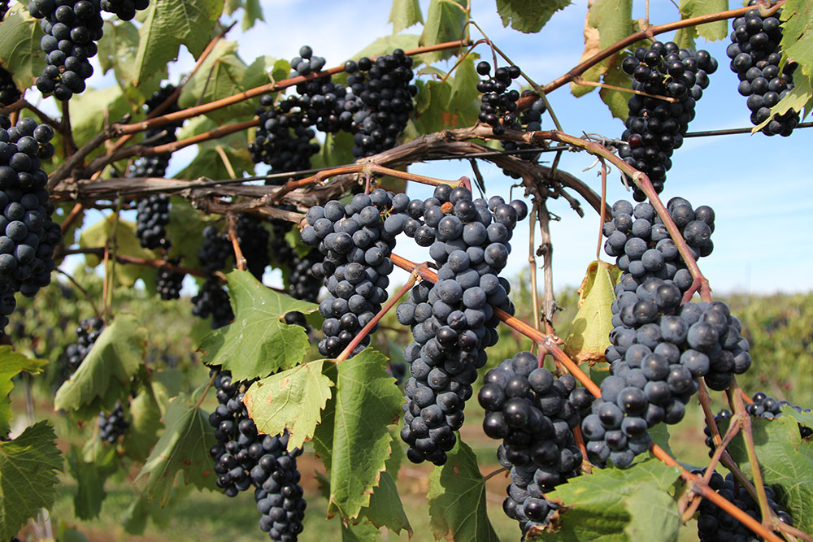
The real width of the ripe grape bunch @ (x=450, y=307) is roughly 2.9 in.
Relative to the camera, the ripe grape bunch @ (x=450, y=307) sits at a depth of 20.2 in.
The estimated length of the green grape leaf @ (x=357, y=429) is 5.0 in.
